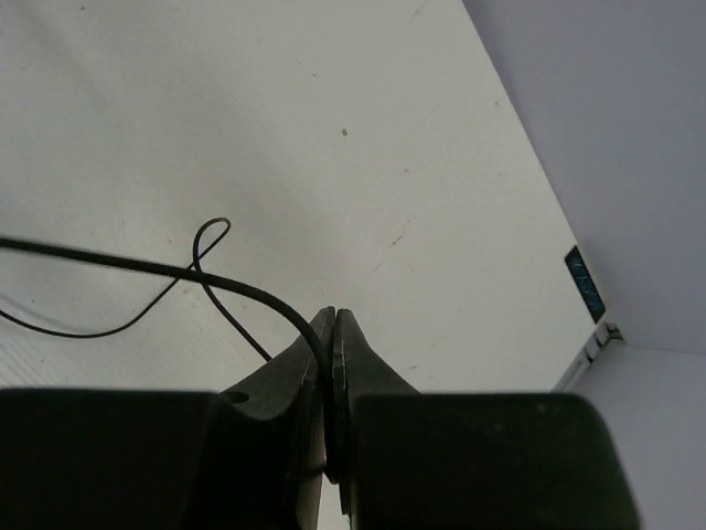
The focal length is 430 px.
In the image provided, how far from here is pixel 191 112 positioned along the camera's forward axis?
1.094 feet

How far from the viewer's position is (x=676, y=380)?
1.705ft

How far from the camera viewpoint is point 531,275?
0.510 m

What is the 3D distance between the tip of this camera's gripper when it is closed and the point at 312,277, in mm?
231

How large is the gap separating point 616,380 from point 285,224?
489 mm

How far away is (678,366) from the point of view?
21.05 inches

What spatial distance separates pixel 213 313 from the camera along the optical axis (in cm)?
33.8

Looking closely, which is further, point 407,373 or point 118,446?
point 407,373

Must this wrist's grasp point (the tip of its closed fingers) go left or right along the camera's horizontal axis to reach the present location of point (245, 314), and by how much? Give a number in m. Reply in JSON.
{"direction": "left", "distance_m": 0.081}

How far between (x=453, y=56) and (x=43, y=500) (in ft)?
1.681

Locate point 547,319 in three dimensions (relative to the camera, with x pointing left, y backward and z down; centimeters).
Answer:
(-23.6, -52.3, 5.8)

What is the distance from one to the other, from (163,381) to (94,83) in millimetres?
220

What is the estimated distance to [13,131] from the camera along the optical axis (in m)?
0.280

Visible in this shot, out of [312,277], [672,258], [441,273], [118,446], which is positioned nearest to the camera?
[118,446]

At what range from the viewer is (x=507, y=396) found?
3.5cm

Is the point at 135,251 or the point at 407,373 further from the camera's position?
the point at 407,373

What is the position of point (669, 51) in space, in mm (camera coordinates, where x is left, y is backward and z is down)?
(-273, -370, -190)

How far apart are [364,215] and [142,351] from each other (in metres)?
0.218

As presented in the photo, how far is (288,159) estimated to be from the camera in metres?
0.370

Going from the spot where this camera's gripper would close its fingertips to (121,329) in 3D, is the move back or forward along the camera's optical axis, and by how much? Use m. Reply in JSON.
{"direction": "forward", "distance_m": 0.157}

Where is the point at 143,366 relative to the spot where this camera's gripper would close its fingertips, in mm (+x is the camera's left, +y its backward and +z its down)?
(147, -164, 52)

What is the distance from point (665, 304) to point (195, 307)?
21.15 inches

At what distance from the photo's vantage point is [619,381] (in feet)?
1.849

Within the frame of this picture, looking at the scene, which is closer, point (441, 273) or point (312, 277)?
point (312, 277)

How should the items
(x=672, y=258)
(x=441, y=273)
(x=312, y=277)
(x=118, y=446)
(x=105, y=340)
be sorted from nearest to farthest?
(x=118, y=446) → (x=105, y=340) → (x=312, y=277) → (x=441, y=273) → (x=672, y=258)

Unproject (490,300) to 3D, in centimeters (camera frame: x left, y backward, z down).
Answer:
(-15.2, -47.8, 3.2)

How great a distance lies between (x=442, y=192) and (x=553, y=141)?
0.532 feet
